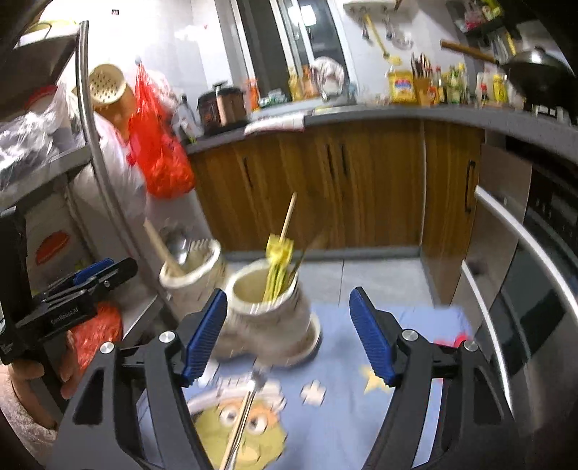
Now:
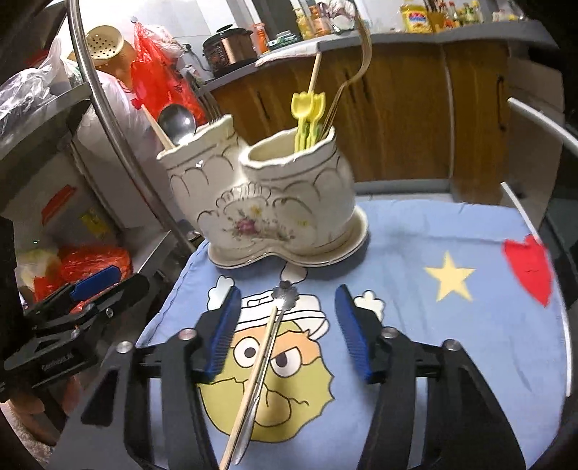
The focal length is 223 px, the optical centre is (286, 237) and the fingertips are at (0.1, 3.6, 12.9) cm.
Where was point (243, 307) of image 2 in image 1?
[225, 386]
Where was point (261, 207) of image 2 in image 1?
[240, 329]
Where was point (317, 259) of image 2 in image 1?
[279, 360]
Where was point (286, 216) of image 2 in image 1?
[257, 338]
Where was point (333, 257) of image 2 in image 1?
[291, 359]
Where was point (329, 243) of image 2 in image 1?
[288, 350]
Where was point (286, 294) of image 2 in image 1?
[256, 379]
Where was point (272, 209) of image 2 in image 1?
[248, 331]
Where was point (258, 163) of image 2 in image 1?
[240, 302]
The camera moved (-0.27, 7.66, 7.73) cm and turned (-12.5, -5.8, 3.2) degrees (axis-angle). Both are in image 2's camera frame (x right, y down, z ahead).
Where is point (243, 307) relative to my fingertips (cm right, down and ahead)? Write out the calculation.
In image 1: (225, 386)
Lens distortion: too large to triangulate
Depth ≈ 20.9 cm
Right of the camera ≈ -4.2 cm
Down from the camera ≈ 6.9 cm
From the fingertips = (right, down, depth) - fingertips = (-4.2, 6.9, 20.9) - (0.1, 3.6, 12.9) = (-4.3, 3.3, 8.0) cm
Would closing now pinch that exact spot? no
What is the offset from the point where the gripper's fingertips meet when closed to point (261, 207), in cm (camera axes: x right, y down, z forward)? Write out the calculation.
In image 1: (240, 329)
Lens distortion: too large to triangulate
Depth ≈ 17.6 cm
Right of the camera = (x - centre x) * depth / focal length = (261 - 286) * 17.6 / 223 = -2.0 cm
Down from the camera = (y - centre y) * depth / focal length = (207 - 237) * 17.6 / 223 = -2.4 cm
From the fingertips = (right, down, depth) - fingertips = (-2.0, -2.4, 17.6) - (0.1, 3.6, 12.9) = (-2.1, -6.0, 4.7) cm
Would closing now pinch that exact spot? no
